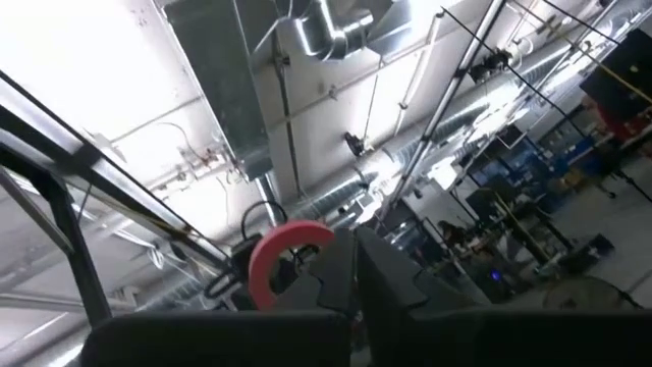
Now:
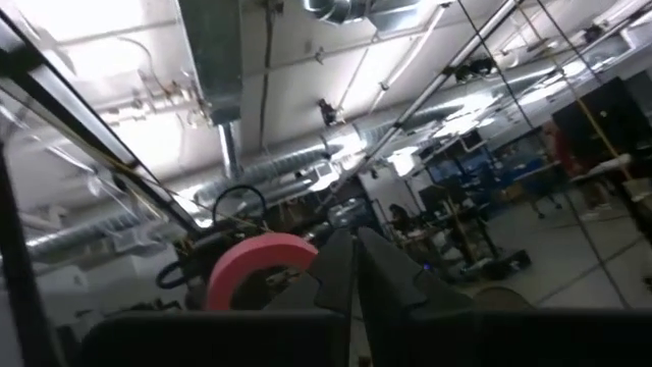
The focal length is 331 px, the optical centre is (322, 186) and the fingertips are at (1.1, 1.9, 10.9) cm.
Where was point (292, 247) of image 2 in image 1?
[311, 227]
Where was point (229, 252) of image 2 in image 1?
[256, 247]
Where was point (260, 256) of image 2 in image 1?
[281, 242]
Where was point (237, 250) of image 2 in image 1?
[262, 241]
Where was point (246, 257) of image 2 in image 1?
[269, 245]
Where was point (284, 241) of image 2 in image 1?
[302, 222]
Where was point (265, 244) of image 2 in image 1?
[284, 229]
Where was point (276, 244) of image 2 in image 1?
[295, 227]
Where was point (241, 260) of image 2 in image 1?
[266, 249]
